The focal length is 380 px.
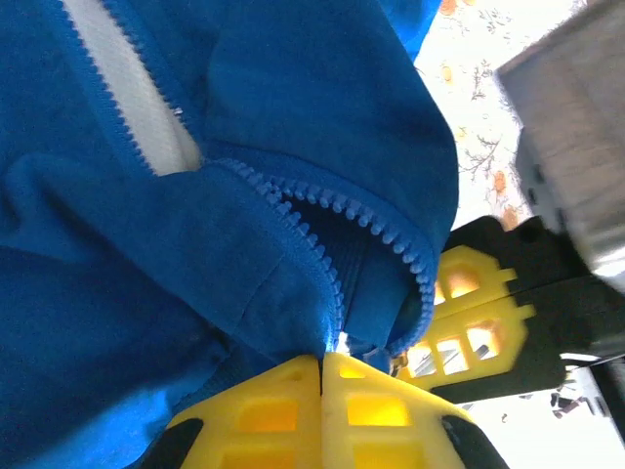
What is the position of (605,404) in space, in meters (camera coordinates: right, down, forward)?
(0.094, 0.055, 0.122)

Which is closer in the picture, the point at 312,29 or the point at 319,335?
the point at 319,335

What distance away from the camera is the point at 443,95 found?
286mm

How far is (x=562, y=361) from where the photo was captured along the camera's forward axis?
98mm

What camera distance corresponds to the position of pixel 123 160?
0.138 meters

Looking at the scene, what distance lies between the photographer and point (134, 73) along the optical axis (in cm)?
14.8

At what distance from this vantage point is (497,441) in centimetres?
30.7

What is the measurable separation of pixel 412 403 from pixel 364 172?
61 mm

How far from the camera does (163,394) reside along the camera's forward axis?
12.9 centimetres

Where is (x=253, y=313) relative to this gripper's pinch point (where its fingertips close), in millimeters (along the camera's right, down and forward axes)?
(-18, -14, 7)

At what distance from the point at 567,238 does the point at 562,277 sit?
0.011m

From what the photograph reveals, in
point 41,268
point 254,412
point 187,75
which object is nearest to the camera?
point 254,412

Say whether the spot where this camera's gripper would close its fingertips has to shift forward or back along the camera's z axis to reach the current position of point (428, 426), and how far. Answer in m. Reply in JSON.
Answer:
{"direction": "back", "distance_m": 0.033}

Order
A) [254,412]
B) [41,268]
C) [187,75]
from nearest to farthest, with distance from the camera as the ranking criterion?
[254,412], [41,268], [187,75]

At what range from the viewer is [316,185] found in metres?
0.102

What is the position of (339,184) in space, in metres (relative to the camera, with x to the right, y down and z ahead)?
(0.006, -0.014, 0.102)

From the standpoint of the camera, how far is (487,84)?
32.9 centimetres

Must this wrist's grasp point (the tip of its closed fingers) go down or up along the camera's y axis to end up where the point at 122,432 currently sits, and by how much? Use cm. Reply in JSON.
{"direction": "down", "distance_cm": 3.1}

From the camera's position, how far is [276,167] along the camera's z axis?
0.109 meters

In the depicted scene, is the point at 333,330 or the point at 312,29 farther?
the point at 312,29

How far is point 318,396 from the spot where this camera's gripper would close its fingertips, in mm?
23

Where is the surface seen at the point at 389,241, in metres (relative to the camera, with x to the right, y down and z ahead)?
(0.019, 0.002, 0.100)

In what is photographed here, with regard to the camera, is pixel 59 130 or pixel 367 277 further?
pixel 59 130

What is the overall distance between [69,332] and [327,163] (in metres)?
0.098

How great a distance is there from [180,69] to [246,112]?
0.173 feet

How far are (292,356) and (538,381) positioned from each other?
0.066 metres
